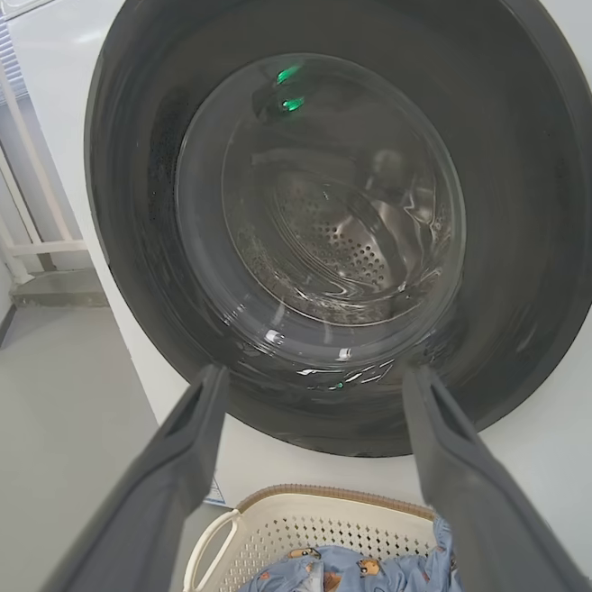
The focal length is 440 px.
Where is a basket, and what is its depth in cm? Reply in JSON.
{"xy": [290, 517], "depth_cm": 54.1}
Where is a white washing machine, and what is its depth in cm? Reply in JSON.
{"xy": [375, 159], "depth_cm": 36.9}
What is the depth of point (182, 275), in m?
0.470
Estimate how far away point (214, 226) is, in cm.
46.1
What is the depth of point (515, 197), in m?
0.294
